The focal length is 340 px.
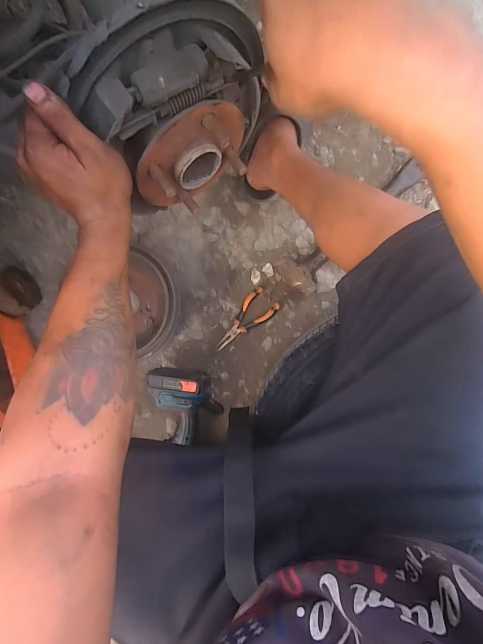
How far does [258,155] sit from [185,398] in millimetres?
468

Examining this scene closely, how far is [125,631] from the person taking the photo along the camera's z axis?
32.9 centimetres

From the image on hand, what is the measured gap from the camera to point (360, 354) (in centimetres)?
37.6

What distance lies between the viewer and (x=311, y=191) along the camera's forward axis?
49.2 cm

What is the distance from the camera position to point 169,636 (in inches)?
13.08

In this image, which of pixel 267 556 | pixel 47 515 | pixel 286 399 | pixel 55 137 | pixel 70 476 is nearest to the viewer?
pixel 47 515

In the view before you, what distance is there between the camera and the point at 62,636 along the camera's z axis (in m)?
0.176

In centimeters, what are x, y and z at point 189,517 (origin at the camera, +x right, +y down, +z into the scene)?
(-5.2, 20.0, 35.3)

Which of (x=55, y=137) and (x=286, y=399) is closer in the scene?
(x=55, y=137)

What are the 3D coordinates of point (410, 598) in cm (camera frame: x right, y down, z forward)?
(11.2, 18.2, 22.4)

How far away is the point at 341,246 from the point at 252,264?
10.94 inches

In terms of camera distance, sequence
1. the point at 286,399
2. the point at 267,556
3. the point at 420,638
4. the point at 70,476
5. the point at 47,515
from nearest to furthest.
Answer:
1. the point at 420,638
2. the point at 47,515
3. the point at 70,476
4. the point at 267,556
5. the point at 286,399

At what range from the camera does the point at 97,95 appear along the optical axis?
27.7cm

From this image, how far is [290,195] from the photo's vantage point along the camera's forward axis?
551 millimetres

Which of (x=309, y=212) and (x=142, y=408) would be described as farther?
(x=142, y=408)

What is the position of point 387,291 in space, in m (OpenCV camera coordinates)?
(0.155, -0.033, 0.357)

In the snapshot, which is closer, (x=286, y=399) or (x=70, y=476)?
(x=70, y=476)

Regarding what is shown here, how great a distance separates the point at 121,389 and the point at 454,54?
0.283m

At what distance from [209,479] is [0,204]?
2.441 ft

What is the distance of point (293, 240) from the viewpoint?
67.9cm

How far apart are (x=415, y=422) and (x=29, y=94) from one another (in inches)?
17.15

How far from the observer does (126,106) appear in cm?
27.4

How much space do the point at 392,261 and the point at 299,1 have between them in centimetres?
24.9
